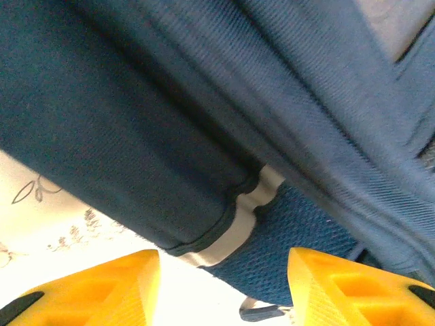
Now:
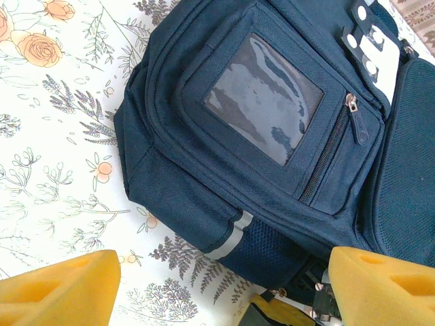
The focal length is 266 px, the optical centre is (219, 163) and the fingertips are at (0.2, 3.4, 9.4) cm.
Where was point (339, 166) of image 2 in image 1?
out of view
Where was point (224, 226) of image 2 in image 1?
[218, 204]
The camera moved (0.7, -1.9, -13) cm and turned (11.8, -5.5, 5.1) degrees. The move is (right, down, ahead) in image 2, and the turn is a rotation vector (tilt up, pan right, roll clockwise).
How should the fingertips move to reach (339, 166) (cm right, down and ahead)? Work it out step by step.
Same point in image 1: out of view, so can't triangulate
Depth ≈ 21.6 cm
Right of the camera = (x − centre x) × depth / focal length = (339 − 219) × 21.6 / 266 = 9.7 cm
Down from the camera = (y − centre y) × depth / focal length = (166 − 163) × 21.6 / 266 = 0.2 cm
Offset = (right, down, depth) − fingertips = (9.7, 0.2, 21.6) − (0.2, 3.4, 9.4) = (9.5, -3.2, 12.2) cm
Would the fingertips close on that exact spot? no
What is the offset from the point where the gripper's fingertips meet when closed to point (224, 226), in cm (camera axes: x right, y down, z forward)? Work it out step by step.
Same point in image 1: (218, 204)
Lens distortion: small
Corrected for the turn = (218, 204) rotated by (-11.8, 5.5, -5.1) degrees = (251, 262)
Shift in y = 262 − 226 = 36 px
Pixels from centre = 262 − 163 = 99 px
Depth = (focal length × move down − pixels from centre × move ahead) / shift = (266 × (-1.9) − 99 × (-13)) / 36 = (-505.4 − (-1287)) / 36 = 781.6 / 36 = 21.7 cm
Right of the camera = (x − centre x) × depth / focal length = (224 − 219) × 21.7 / 266 = 0.4 cm
Down from the camera = (y − centre y) × depth / focal length = (226 − 163) × 21.7 / 266 = 5.1 cm
Offset = (right, down, depth) − fingertips = (0.4, 5.1, 21.7) − (0.2, 3.4, 9.4) = (0.2, 1.7, 12.3) cm
Would the fingertips close on that exact spot? no
